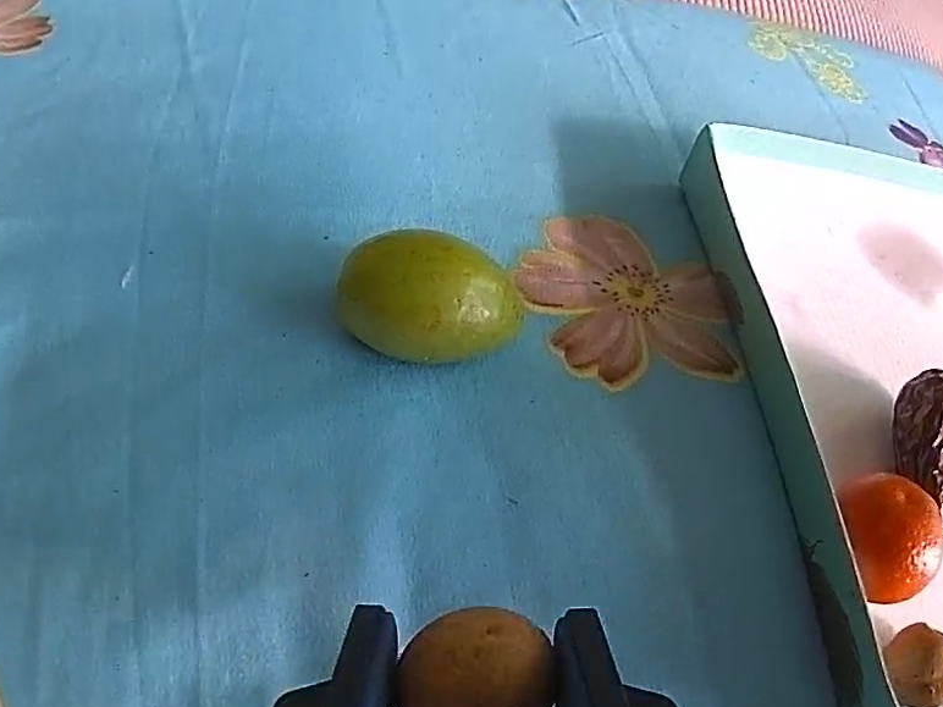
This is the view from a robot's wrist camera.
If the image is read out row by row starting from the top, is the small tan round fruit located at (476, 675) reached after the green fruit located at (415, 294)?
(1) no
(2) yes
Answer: 2
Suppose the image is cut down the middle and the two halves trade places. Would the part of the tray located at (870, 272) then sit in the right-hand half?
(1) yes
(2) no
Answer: 2
